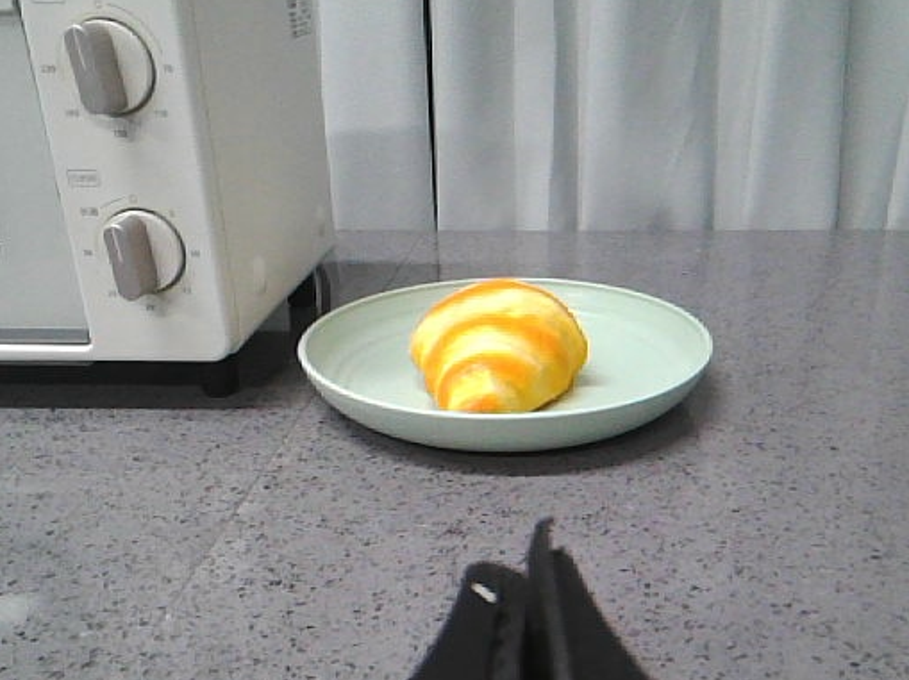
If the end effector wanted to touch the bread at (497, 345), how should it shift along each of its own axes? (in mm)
It's 8 millimeters left, 46 millimeters down and 265 millimeters forward in the gripper's frame.
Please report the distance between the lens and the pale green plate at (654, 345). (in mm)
It's roughly 459 millimeters from the lens.
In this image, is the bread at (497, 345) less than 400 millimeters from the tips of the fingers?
Yes
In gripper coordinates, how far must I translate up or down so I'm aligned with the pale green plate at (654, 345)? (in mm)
Move 70 millimeters down.
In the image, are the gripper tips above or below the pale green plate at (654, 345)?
In the image, the gripper tips are below the pale green plate at (654, 345).
